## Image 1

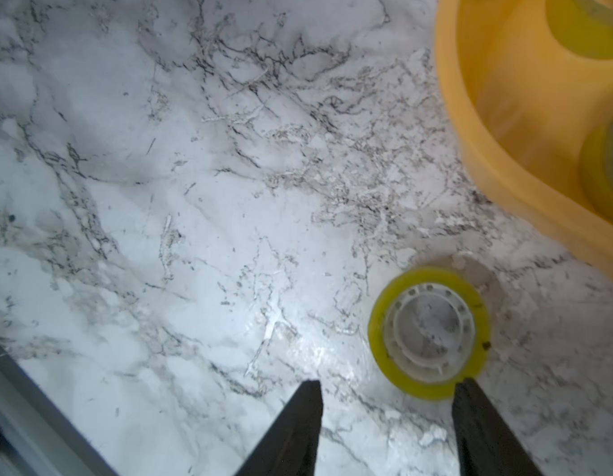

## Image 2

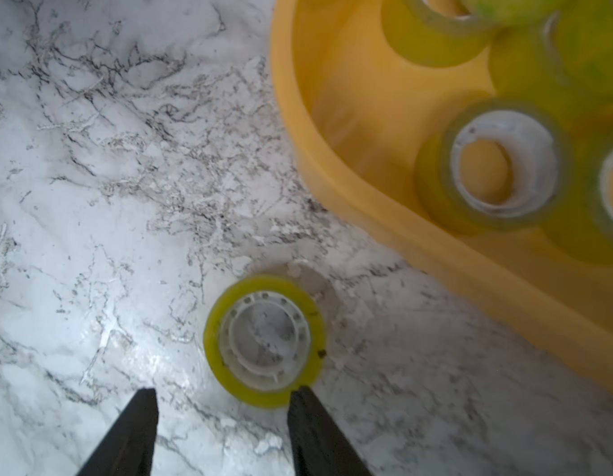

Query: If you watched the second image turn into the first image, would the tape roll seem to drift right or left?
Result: right
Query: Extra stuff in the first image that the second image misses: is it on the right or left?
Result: left
